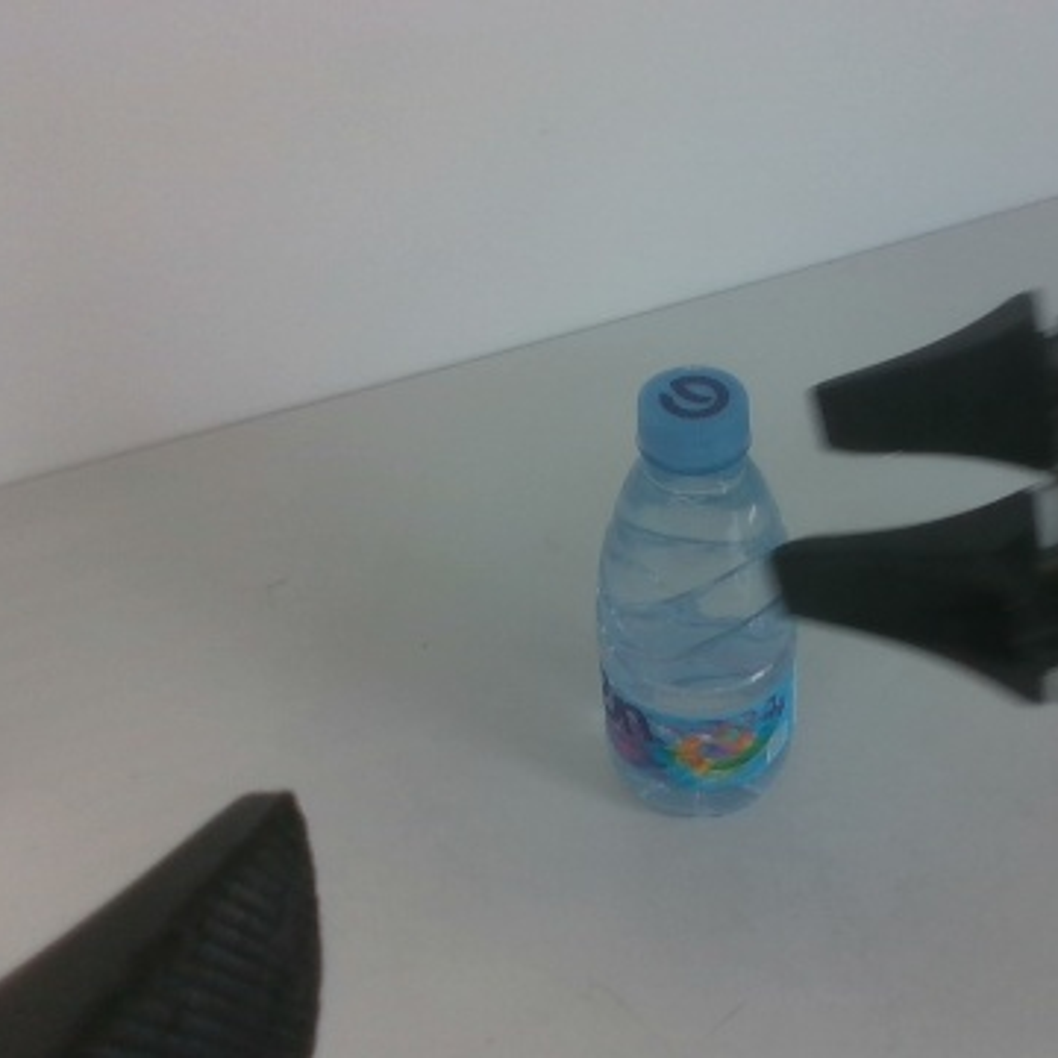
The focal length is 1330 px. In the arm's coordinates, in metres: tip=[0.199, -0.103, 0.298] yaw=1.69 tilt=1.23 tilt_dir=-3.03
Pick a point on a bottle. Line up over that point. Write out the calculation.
Bottle: at (697, 615)
Spot straight below the gripper: below the image
Gap right in the image ≈ 0.001 m
Gap up in the image ≈ 0.220 m
Image right, in the arm's axes = (cos(yaw), sin(yaw)) = (cos(1.69), sin(1.69)) = (-0.119, 0.993)
Image up, in the arm's axes = (-sin(yaw), cos(yaw)) = (-0.993, -0.119)
Move = gap right · image right + gap up · image up = 0.001 · (-0.119, 0.993) + 0.220 · (-0.993, -0.119) = (-0.219, -0.025) m
Target = tip + move = (0.199, -0.103) + (-0.219, -0.025) = (-0.020, -0.128) m
Distance to move = √((-0.219)² + (-0.025)²) = 0.220 m
Already lined up (within 0.02 m)? 0.220 ≥ 0.02, so no
